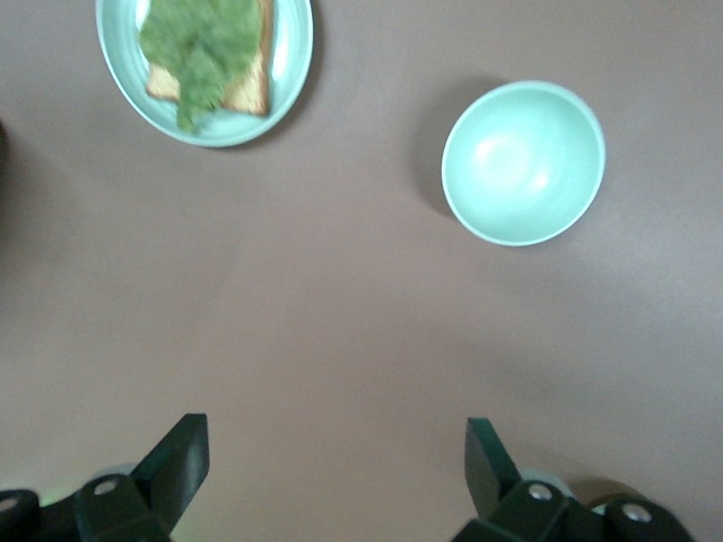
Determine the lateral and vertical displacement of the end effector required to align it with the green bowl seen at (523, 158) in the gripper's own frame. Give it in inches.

It's 6.3 inches right and 5.9 inches up in the gripper's frame.

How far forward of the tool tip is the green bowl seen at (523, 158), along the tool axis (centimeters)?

26.0 centimeters along the approach axis.

